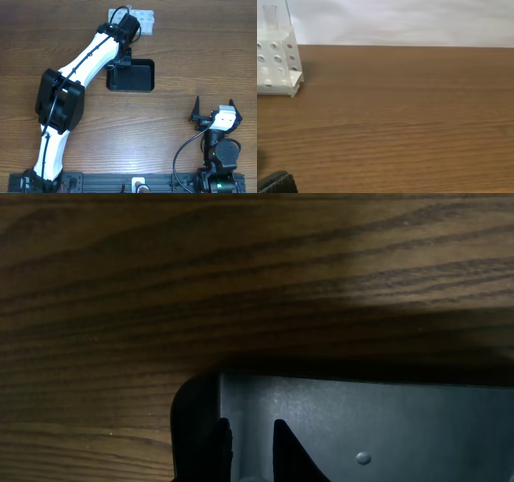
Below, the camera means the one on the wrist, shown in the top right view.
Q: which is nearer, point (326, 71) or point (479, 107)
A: point (479, 107)
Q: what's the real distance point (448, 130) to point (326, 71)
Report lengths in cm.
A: 24.9
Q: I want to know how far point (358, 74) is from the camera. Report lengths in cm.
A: 53.3
